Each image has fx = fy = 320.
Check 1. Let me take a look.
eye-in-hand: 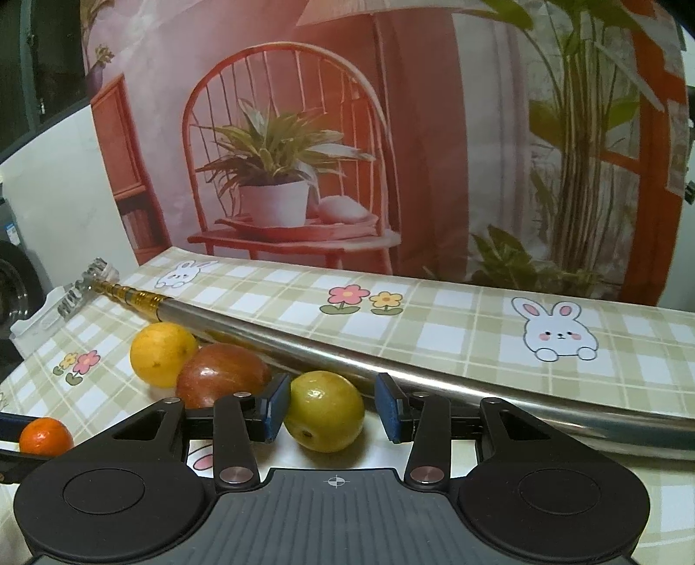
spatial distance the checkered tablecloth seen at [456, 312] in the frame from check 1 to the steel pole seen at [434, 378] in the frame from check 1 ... 11 centimeters.
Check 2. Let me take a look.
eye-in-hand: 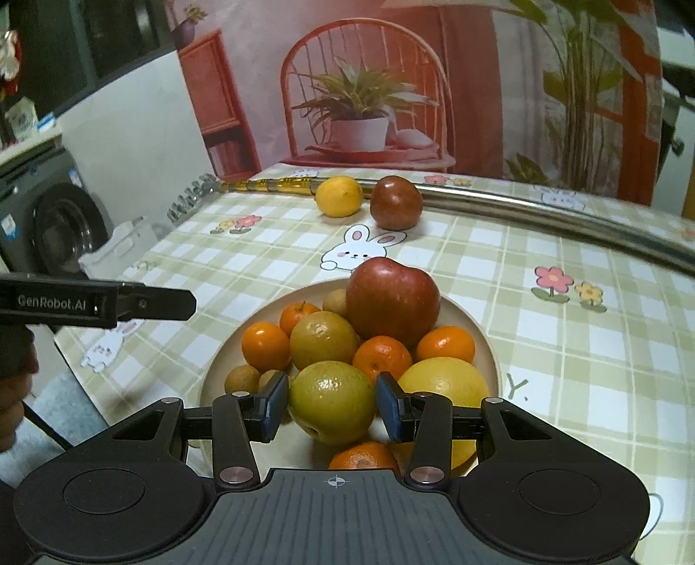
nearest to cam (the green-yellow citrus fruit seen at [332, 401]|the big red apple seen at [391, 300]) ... The green-yellow citrus fruit.
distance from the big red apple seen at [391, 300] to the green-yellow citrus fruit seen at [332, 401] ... 9 centimeters.
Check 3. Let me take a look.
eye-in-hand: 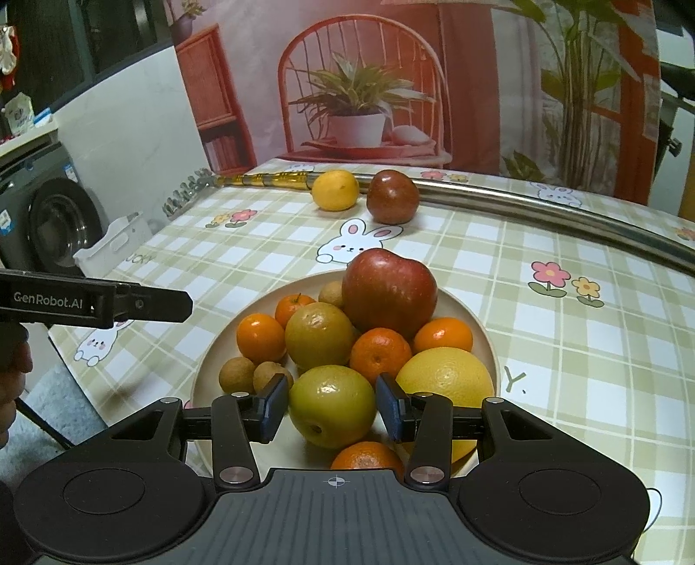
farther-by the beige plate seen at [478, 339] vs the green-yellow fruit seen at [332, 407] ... 6 centimeters.
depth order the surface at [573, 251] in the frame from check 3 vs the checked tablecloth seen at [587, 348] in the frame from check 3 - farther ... The surface at [573, 251] in the frame from check 3.
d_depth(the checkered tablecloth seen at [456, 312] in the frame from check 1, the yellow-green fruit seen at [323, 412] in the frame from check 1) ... 11 centimeters.
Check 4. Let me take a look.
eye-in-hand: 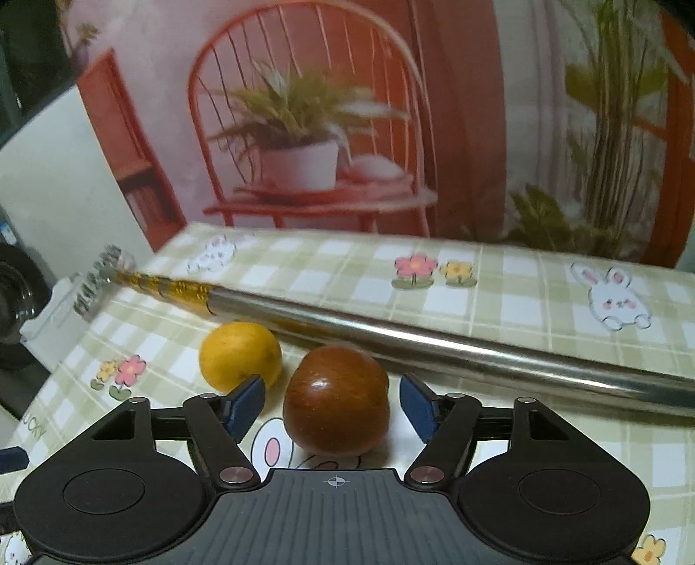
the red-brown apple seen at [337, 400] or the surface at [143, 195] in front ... The red-brown apple seen at [337, 400].
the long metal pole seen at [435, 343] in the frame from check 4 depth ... 20 centimeters.
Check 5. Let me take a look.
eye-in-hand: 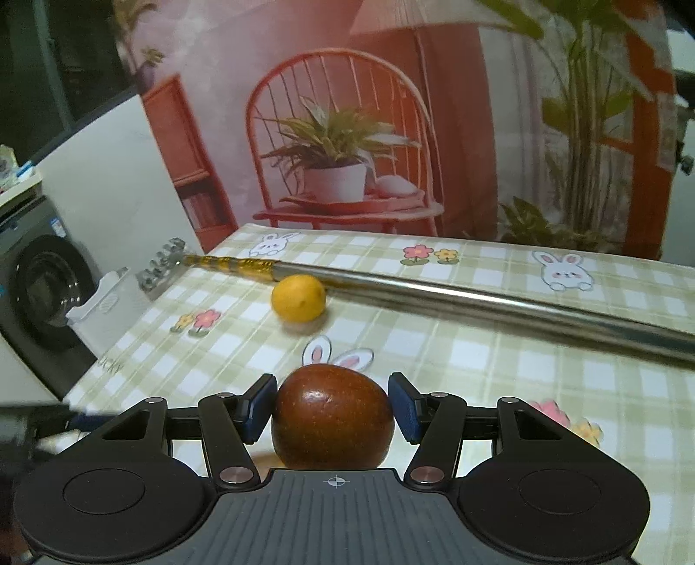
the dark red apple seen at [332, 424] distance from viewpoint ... 10 centimeters.
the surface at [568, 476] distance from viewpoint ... 5 centimeters.
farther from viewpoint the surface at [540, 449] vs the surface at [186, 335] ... The surface at [186, 335].
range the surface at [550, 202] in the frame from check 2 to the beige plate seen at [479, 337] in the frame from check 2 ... 32 centimeters.
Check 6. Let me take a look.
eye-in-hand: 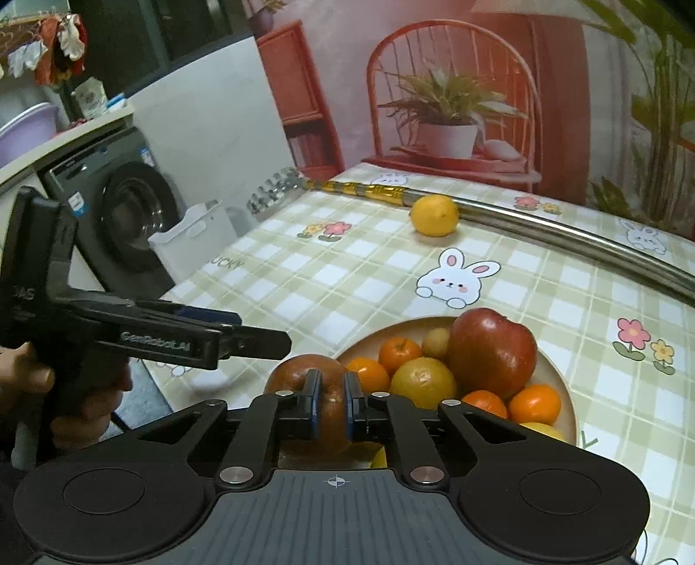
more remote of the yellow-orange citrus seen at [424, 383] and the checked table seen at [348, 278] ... The checked table.
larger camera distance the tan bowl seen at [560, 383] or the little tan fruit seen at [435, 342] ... The little tan fruit.
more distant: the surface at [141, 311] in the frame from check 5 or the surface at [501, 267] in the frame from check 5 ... The surface at [141, 311] in the frame from check 5.
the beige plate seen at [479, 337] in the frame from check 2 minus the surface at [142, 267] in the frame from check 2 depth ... -24 centimeters.
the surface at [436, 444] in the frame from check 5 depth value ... 7 centimeters.
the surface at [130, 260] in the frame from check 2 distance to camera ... 108 centimeters.
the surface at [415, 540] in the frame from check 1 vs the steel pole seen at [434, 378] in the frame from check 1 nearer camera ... The surface at [415, 540] in the frame from check 1.
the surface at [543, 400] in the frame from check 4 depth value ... 18 centimeters.
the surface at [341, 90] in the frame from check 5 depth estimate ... 52 centimeters.
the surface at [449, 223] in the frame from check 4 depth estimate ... 51 centimeters.
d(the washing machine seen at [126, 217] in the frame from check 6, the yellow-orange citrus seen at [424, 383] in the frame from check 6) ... 150 centimeters.
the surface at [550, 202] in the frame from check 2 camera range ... 37 centimeters.
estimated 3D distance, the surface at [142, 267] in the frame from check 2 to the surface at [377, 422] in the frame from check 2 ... 43 centimeters.
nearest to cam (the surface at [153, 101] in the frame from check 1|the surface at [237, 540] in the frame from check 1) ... The surface at [237, 540] in the frame from check 1.
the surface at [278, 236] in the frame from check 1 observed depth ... 60 centimeters.
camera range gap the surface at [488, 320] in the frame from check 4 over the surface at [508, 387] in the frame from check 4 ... 5 centimeters.
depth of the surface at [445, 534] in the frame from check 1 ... 4 centimeters.
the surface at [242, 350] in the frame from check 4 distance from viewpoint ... 20 centimeters.
